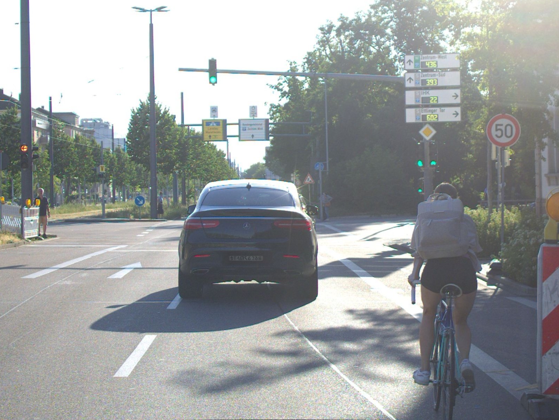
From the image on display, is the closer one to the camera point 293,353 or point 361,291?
point 293,353

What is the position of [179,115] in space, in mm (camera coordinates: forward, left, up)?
(76667, 6417, 5983)

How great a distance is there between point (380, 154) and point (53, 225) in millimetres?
36479

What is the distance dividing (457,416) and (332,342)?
5.42 meters

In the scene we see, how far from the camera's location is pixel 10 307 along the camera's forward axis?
1602cm

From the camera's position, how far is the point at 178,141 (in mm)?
75646

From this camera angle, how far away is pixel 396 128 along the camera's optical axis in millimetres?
78509

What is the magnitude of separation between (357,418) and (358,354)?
11.4 ft

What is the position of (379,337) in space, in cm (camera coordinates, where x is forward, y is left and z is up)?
(1283, -107, -136)

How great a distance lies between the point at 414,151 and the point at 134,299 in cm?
6302

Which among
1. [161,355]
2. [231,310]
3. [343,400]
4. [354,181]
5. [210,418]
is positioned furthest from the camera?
[354,181]

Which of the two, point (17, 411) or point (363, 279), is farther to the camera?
point (363, 279)

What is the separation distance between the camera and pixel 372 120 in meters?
79.4

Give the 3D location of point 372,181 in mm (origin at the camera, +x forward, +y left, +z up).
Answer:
(74726, -5788, 1796)

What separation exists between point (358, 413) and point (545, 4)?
41.5 ft

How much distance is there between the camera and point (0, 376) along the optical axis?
32.8ft

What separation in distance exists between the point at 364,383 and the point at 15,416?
2926mm

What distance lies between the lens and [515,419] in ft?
27.2

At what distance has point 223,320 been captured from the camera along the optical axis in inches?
575

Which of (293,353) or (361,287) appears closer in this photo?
(293,353)

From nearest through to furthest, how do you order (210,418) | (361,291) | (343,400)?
(210,418), (343,400), (361,291)

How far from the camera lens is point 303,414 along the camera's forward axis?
8.36 m

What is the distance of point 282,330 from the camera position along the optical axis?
44.2 ft
